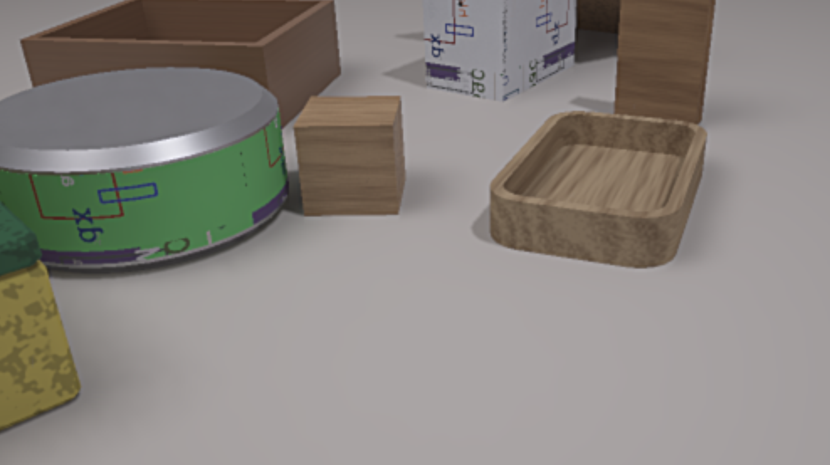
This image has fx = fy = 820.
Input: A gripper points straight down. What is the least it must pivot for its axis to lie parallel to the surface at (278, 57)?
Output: 0°
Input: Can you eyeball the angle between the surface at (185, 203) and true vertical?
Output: 0°
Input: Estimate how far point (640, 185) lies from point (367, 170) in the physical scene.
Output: 9 centimeters
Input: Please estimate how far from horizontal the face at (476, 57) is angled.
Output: 90°
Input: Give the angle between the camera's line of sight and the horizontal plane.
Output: 26°
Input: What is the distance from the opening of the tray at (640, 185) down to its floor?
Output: 1 centimeter
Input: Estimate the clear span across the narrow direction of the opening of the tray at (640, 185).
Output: 5 centimeters
